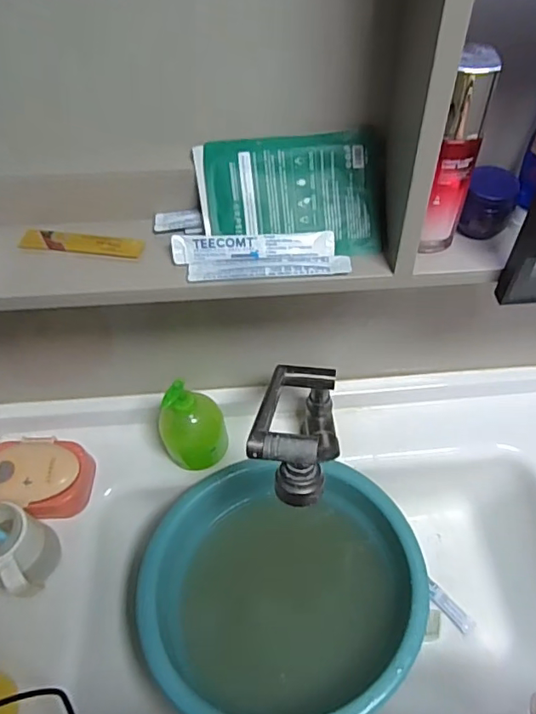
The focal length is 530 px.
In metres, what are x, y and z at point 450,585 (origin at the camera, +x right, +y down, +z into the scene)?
(0.280, 0.350, 0.764)

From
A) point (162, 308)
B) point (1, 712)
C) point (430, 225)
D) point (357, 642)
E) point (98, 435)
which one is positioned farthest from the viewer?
point (162, 308)

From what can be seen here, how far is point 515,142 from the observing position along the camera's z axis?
0.471 metres

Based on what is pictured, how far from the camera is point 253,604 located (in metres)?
0.693

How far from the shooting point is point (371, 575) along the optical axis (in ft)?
2.275

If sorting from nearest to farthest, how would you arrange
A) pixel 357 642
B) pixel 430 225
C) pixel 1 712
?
pixel 430 225, pixel 1 712, pixel 357 642

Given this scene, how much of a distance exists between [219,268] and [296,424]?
36.7 cm

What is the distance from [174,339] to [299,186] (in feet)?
1.705

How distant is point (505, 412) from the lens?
0.841 meters

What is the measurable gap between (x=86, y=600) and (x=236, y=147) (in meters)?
0.561

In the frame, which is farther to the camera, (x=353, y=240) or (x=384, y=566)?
(x=384, y=566)

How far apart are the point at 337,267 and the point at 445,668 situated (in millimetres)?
570

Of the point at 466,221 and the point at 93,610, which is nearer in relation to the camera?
the point at 466,221

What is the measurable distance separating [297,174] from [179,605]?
0.536m

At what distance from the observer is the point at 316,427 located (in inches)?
27.68

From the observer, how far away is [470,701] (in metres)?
0.636

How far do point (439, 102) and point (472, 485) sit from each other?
633 millimetres

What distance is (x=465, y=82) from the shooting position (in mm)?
390

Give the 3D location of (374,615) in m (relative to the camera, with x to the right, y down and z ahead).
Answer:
(0.143, 0.344, 0.671)

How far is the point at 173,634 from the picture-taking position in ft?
2.119

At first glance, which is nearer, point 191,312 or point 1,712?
point 1,712

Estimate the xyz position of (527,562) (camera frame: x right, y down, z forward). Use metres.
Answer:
(0.374, 0.295, 0.707)

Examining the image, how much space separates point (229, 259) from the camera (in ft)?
1.575
